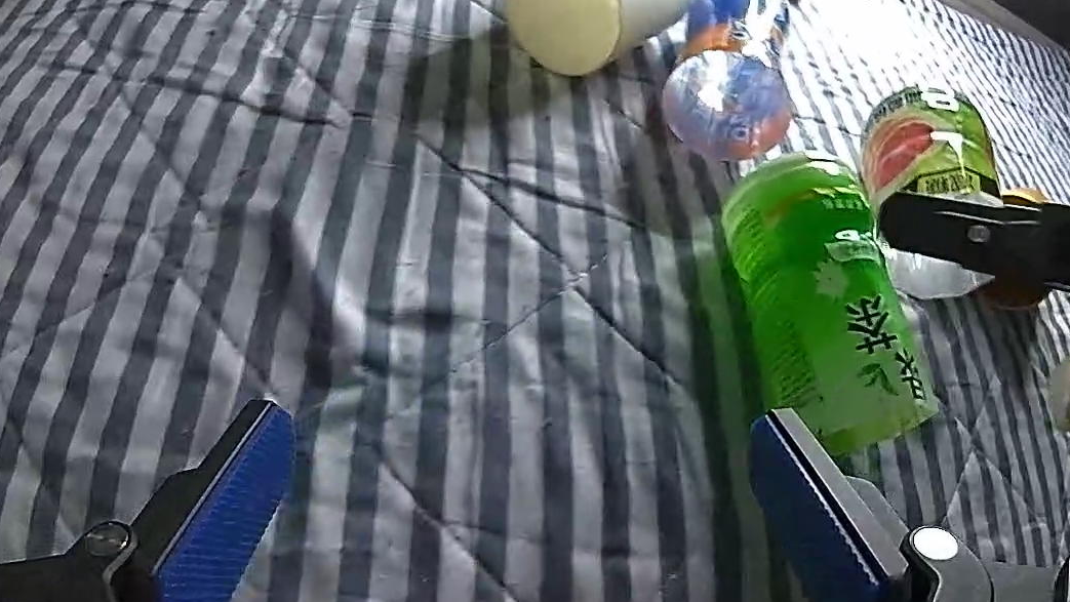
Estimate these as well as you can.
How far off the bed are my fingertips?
about 3.1 inches
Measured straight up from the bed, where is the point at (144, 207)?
about 0.0 inches
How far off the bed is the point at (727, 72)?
about 1.9 inches
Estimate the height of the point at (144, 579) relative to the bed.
about 4.5 inches
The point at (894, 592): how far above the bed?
about 5.3 inches
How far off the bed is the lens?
about 7.9 inches
